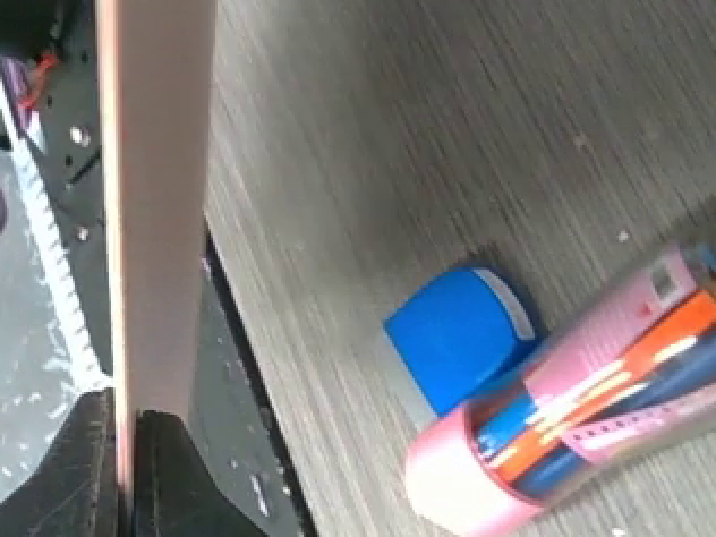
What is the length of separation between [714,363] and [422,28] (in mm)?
172

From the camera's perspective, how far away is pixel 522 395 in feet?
1.025

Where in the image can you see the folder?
[159,105]

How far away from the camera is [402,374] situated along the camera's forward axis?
39.1cm

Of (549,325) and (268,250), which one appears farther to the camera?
(268,250)

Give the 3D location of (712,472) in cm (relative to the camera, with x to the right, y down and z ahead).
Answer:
(10.3, 6.2, 31.8)

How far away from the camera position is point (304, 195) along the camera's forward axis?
423mm

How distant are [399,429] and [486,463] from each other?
0.078m

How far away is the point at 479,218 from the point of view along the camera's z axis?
369 mm

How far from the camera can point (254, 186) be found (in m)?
0.444

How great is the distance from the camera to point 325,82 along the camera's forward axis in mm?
414

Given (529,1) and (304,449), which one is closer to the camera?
(529,1)

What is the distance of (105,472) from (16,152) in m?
0.507

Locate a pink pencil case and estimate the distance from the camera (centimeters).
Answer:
(612,377), 28.9 centimeters

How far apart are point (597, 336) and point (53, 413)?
14.00 inches

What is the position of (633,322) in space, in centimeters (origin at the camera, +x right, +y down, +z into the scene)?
(7.2, 1.5, 28.6)

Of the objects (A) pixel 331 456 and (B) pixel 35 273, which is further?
(B) pixel 35 273

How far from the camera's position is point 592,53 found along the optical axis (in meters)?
0.341

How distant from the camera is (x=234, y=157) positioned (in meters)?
0.451
